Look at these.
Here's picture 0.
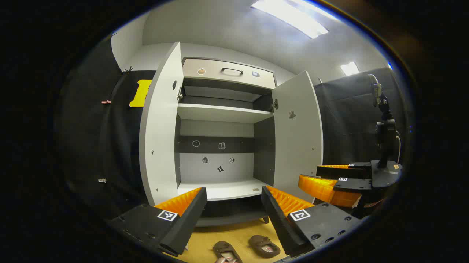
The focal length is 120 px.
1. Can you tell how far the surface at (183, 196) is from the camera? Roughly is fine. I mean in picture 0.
11 cm
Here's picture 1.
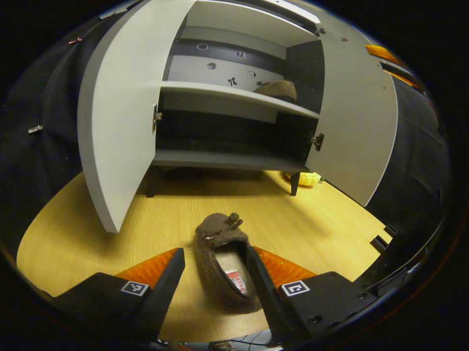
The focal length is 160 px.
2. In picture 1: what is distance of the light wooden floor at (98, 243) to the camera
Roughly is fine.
20 cm
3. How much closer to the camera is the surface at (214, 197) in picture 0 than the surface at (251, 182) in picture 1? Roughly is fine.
15 cm
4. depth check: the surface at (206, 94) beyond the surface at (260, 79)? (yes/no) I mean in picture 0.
yes
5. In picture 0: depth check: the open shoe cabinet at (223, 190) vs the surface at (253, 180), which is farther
the surface at (253, 180)
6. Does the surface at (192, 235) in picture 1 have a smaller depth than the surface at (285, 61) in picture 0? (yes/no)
yes
